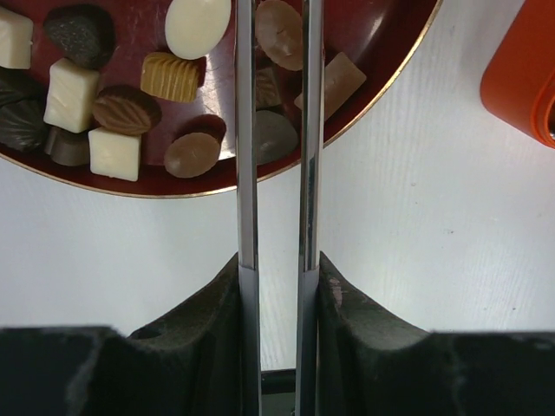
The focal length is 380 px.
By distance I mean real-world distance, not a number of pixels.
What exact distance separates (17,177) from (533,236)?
0.366 meters

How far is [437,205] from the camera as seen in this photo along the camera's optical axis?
10.32 inches

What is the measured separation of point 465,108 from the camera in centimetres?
22.7

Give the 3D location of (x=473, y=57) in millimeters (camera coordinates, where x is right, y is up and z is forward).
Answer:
(112, 86, 211)

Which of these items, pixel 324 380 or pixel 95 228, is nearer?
pixel 324 380

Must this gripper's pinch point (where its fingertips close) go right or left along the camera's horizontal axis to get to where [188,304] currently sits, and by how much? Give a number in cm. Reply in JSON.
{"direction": "left", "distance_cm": 2.3}

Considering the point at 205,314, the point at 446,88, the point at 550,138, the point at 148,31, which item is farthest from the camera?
the point at 446,88

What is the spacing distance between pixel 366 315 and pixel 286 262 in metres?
0.205

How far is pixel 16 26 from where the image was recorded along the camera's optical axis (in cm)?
18.6

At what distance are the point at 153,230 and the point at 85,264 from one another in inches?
2.53

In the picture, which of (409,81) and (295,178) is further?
(295,178)

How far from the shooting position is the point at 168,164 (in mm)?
221

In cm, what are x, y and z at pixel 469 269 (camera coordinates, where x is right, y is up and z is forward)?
(15.2, -4.8, 29.2)

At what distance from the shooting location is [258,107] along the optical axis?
8.09 inches

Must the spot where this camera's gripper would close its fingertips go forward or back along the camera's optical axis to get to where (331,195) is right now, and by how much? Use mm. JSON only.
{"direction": "forward", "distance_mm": 107}

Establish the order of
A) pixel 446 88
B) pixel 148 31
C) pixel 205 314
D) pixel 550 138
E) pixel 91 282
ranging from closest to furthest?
pixel 205 314 → pixel 550 138 → pixel 148 31 → pixel 446 88 → pixel 91 282

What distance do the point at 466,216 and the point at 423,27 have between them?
145 millimetres

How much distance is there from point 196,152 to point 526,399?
0.666 feet

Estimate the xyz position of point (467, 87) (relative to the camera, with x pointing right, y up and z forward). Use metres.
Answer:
(0.114, 0.072, 0.220)

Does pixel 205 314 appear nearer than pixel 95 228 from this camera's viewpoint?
Yes

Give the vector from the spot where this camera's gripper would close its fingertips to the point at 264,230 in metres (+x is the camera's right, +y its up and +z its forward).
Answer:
(-0.011, 0.003, 0.121)

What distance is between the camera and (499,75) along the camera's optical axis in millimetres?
202

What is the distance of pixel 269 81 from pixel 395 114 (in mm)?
83

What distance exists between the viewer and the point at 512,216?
26.7cm

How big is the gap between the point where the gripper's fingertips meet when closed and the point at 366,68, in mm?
118

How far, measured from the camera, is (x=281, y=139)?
0.698ft

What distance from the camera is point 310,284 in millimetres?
104
